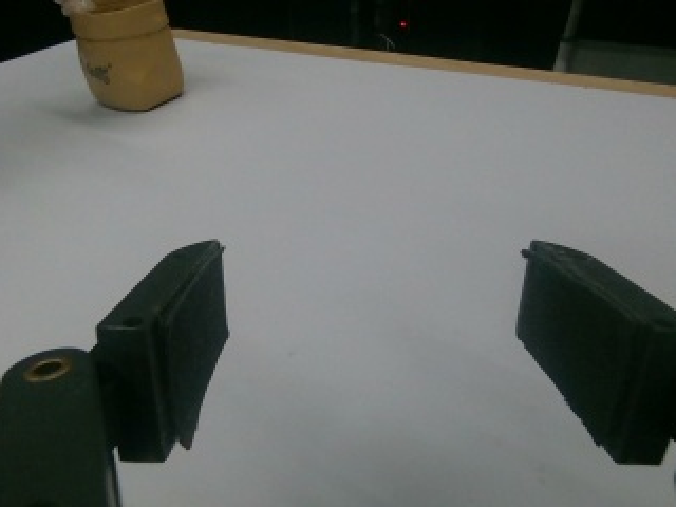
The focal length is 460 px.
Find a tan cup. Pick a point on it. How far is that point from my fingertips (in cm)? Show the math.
Where the fingertips would meet: at (369, 280), depth ≈ 11.2 cm
Tan cup: at (129, 60), depth ≈ 35.8 cm
Forward = object depth - fingertip depth = 35.8 - 11.2 = 24.6 cm
Right of the fingertips ≈ -16.8 cm
Down from the fingertips ≈ -15.8 cm
Total distance = √(forward² + right² + down²) = √(24.6² + (-16.8)² + (-15.8)²) = 33.7 cm
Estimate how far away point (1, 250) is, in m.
0.241
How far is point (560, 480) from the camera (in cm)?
13.3
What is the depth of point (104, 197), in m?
0.277
